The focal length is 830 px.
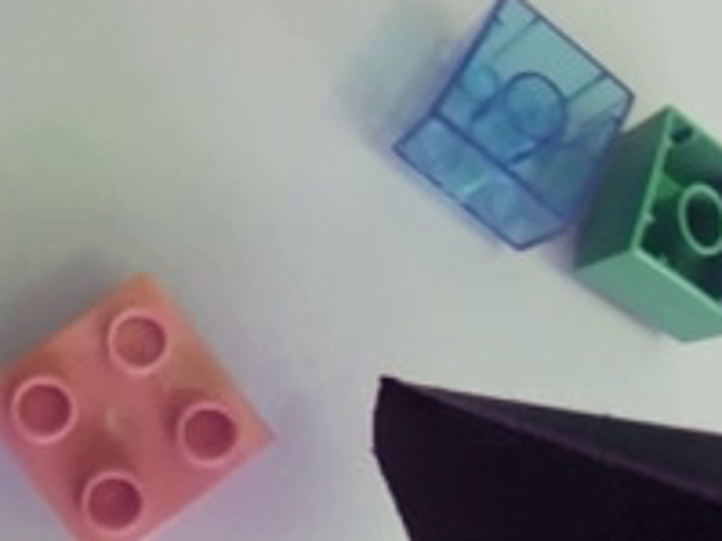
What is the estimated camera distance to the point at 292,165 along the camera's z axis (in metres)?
0.14

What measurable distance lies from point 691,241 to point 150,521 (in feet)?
0.34

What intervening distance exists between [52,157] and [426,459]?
0.255 feet

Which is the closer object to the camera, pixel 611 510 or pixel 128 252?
pixel 611 510

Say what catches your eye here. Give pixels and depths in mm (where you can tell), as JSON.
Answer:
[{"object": "orange brick", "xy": [125, 419], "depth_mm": 107}, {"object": "clear blue brick", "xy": [509, 121]}, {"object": "small green brick", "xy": [680, 226], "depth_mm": 145}]

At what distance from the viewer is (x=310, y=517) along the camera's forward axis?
0.13m

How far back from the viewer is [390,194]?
149 mm

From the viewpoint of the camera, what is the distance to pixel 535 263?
6.16 inches

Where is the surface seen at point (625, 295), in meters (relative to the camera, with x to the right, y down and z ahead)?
(0.051, 0.006, 0.153)

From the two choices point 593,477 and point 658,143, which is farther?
point 658,143

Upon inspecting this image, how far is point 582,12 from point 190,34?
0.09m

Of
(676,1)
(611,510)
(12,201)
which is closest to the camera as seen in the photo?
(611,510)

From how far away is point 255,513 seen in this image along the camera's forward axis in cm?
13.1

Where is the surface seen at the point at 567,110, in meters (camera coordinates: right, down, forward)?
(0.037, -0.027, 0.140)

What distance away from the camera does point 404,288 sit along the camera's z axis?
0.15 metres

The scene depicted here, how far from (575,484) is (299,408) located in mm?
67

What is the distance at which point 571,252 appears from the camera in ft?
0.52

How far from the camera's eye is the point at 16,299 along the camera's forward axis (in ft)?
0.41
